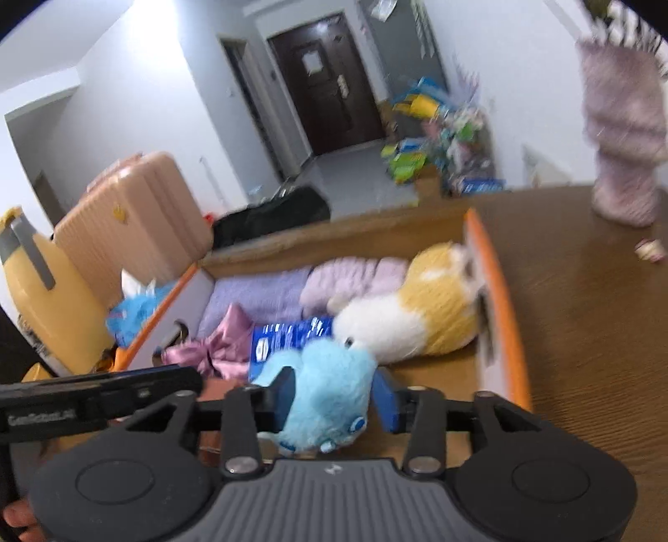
Tell me which of the surface at (233, 106) and the surface at (350, 425) is more distant from the lens.
the surface at (233, 106)
What's the z-distance of the surface at (150, 96) from the camera?
1.96 meters
What distance is the surface at (411, 151) from the camera at?
2.36 meters
How far into the scene is the surface at (289, 147), counting from the camera?
3.63 meters
Depth of the surface at (111, 494) from the viewer?
0.04 meters
How far does the camera sit from the surface at (135, 198)?
0.37 meters
